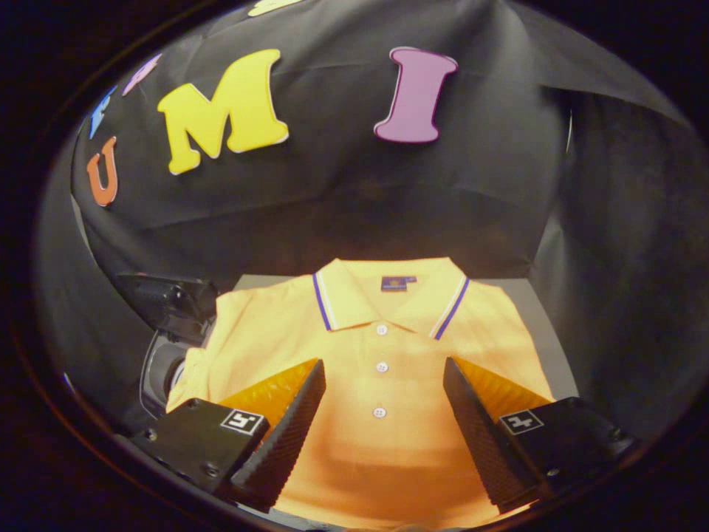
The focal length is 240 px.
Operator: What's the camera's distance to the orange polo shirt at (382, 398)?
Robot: Around 5.3 in
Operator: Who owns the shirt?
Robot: The photo can't tell me who owns it.
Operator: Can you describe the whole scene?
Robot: A yellow-orange collared shirt with white buttons lies on a grey surface, and two black and orange gripper fingers reach in from the bottom. Behind it hangs black fabric decorated with colorful letters, including a yellow M and a purple I. The view is rounded and dark at the edges, like a wide-angle lens.
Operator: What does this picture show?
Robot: It shows a polo shirt laid flat in front of two gripper fingers, with colorful letters on a black cloth backdrop.
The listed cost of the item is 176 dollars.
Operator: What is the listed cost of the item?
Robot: 176 dollars
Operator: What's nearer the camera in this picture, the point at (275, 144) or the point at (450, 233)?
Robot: The point at (275, 144)
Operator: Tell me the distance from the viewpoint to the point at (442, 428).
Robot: Around 4.2 in
